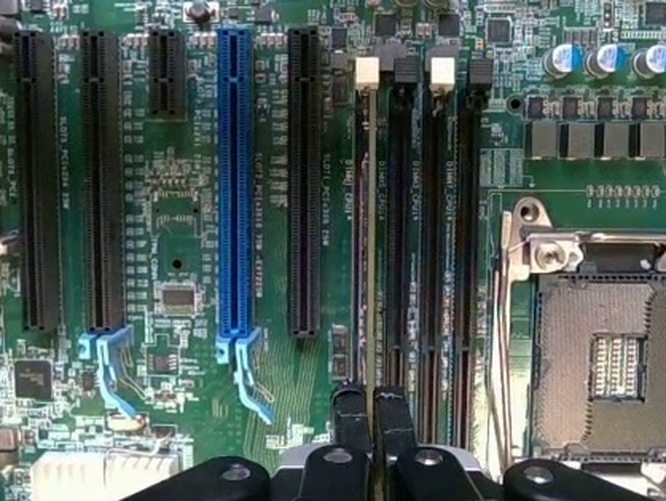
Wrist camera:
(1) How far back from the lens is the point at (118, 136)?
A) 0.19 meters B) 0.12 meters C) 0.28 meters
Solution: A
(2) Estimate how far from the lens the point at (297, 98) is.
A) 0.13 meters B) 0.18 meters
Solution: B
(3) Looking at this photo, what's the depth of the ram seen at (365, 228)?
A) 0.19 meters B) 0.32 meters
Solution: A
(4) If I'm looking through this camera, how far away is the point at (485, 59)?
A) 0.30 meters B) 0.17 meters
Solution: B
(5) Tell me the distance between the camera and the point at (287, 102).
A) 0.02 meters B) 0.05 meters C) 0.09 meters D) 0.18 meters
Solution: D
